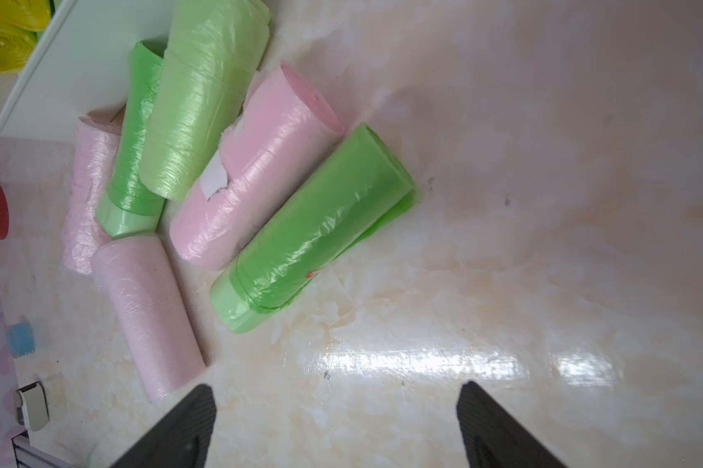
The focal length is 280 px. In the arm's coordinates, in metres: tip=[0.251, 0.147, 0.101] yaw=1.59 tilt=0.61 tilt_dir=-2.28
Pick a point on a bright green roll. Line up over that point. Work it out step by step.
Bright green roll: at (314, 225)
Spot straight below the gripper: (399, 318)
Offset right in the image ≈ -0.037 m
Offset up in the image ≈ 0.055 m
Image right, in the arm's axes = (cos(yaw), sin(yaw)) = (cos(1.59), sin(1.59)) = (-0.019, 1.000)
Image up, in the arm's axes = (-sin(yaw), cos(yaw)) = (-1.000, -0.019)
Move = offset right × image right + offset up × image up = -0.037 × (-0.019, 1.000) + 0.055 × (-1.000, -0.019) = (-0.054, -0.038) m
New position = tip + move = (0.251, 0.147) + (-0.054, -0.038) = (0.197, 0.109) m
Length of the move = √((-0.054)² + (-0.038)²) = 0.066 m
Lined up before the move (within 0.02 m)? 0.066 ≥ 0.02, so no
